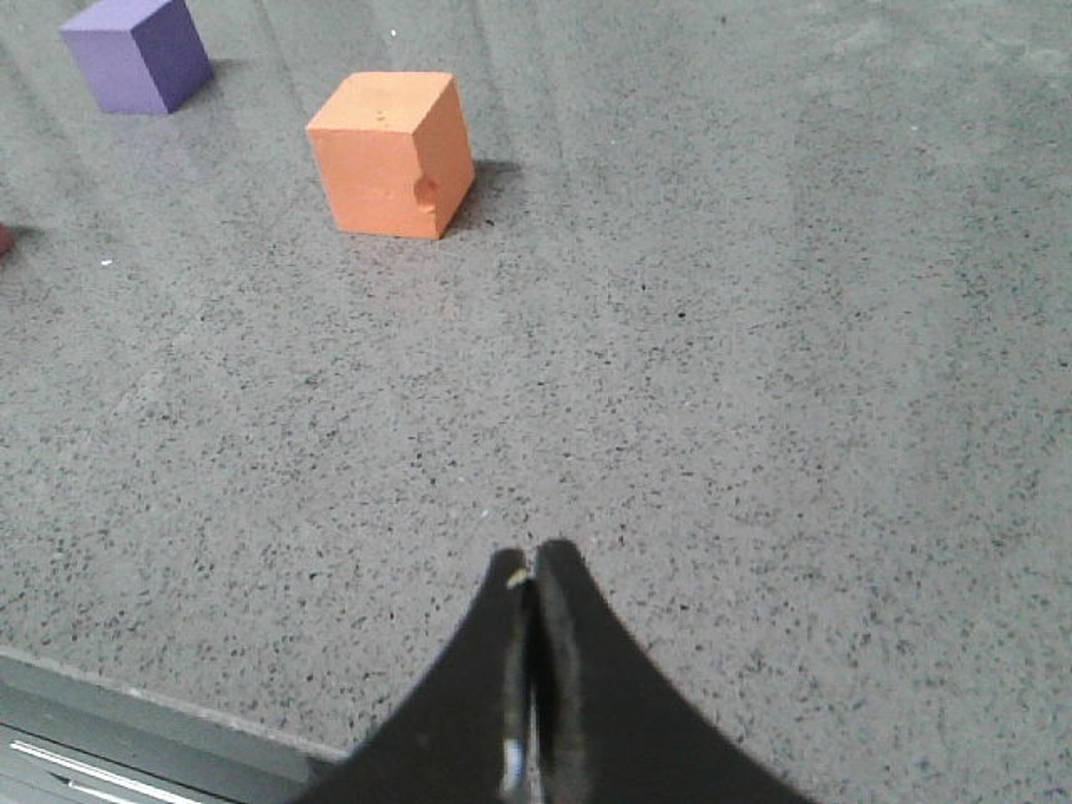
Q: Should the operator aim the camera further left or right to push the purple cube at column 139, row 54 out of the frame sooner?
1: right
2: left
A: 1: right
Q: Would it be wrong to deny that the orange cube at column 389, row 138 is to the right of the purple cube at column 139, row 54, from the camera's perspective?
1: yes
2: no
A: 1: yes
